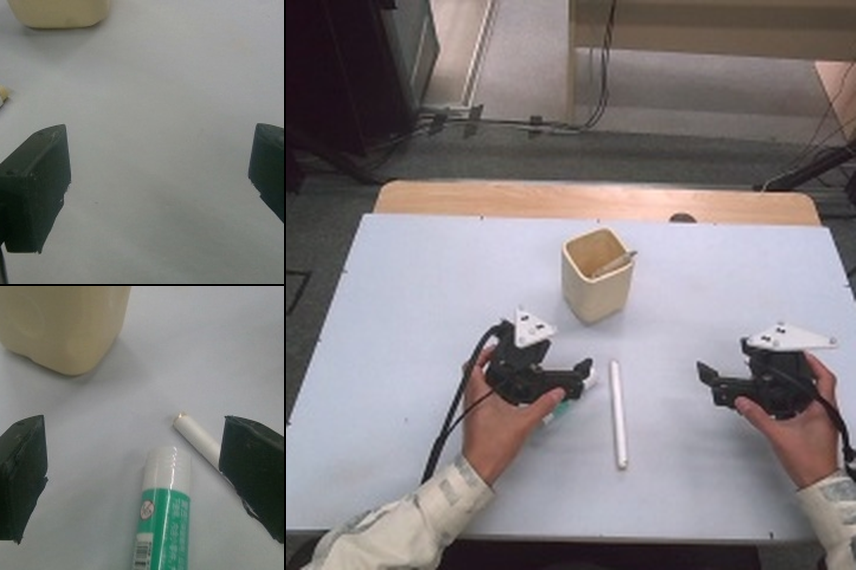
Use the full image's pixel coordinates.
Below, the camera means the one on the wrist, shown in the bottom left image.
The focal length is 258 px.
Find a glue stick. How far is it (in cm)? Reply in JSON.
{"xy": [163, 513], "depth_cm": 12.1}
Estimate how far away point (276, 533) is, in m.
0.07
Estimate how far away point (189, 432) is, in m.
0.17
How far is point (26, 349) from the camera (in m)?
0.18
